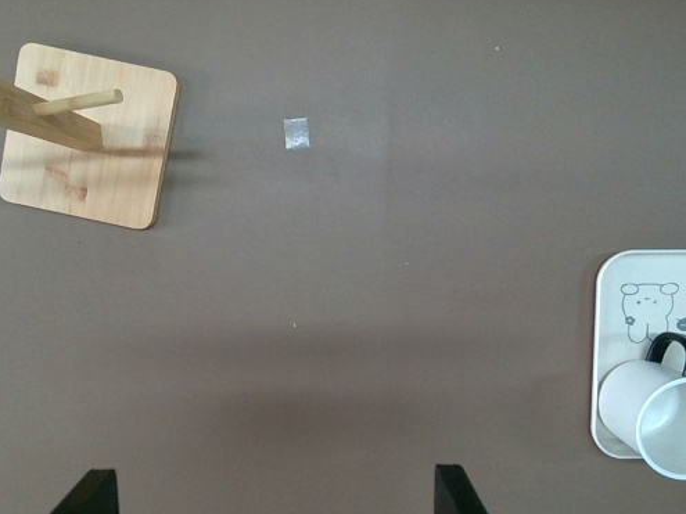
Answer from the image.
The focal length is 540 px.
Of the spot at pixel (182, 475) and the spot at pixel (99, 96), the one with the larger depth is the spot at pixel (182, 475).
The spot at pixel (211, 284) has a depth from the camera of 54.9 centimeters.
distance from the spot at pixel (537, 200) to the spot at pixel (514, 96) is roughly 10.6 centimeters
Measured point to point, the spot at pixel (663, 485) and the spot at pixel (182, 475) are 51.6 centimeters apart.
Judging by eye, the spot at pixel (674, 40) is 55.3 centimeters from the camera.
Along the camera's viewing axis, the spot at pixel (514, 96) is 55.0 centimeters out.
Along the camera's viewing axis, the spot at pixel (663, 485) is 58.2 centimeters out.
The distance from the camera to the spot at pixel (537, 200) is 55.7 centimeters.
